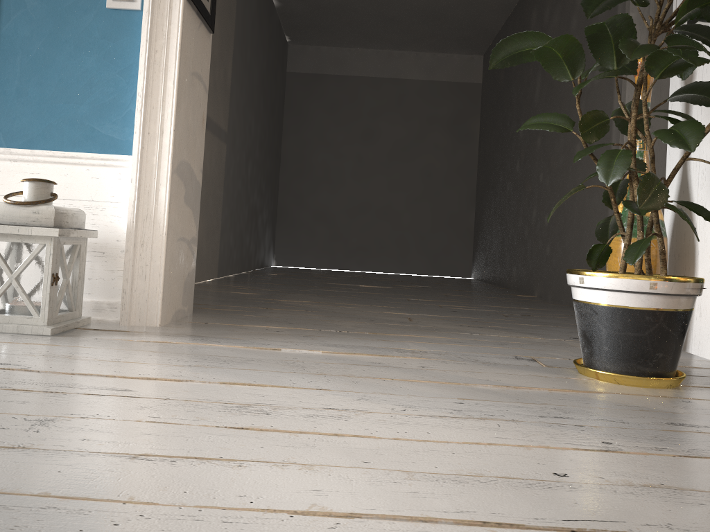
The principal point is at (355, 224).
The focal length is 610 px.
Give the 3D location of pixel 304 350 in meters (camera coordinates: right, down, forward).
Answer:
(-0.15, 0.38, 1.84)

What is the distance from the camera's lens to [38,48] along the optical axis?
7.26 feet

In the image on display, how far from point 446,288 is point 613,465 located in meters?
4.53

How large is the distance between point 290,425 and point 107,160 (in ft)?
4.78

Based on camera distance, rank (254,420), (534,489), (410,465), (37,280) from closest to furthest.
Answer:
(534,489)
(410,465)
(254,420)
(37,280)

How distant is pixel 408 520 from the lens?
73 centimetres

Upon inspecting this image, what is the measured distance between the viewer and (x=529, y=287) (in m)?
5.38

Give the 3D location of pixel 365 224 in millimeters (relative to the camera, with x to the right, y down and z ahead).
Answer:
(144, 9, 8194)

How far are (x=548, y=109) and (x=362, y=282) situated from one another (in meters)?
2.22

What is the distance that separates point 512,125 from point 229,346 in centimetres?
517

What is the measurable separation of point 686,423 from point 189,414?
3.27 feet

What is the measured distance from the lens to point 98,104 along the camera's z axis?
220 cm

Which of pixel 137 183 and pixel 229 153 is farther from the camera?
pixel 229 153

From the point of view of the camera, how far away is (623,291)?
160 centimetres

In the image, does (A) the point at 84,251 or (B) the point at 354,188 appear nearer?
(A) the point at 84,251

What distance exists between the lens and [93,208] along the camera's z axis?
2.19 m

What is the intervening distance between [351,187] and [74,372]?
691cm

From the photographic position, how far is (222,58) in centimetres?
463

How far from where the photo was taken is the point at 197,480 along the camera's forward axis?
32.0 inches

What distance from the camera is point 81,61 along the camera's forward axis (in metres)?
2.21

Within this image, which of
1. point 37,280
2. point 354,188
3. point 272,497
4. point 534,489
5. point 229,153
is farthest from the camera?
point 354,188

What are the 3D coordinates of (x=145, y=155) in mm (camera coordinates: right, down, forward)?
(-738, -242, 2158)

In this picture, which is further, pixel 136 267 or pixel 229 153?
pixel 229 153
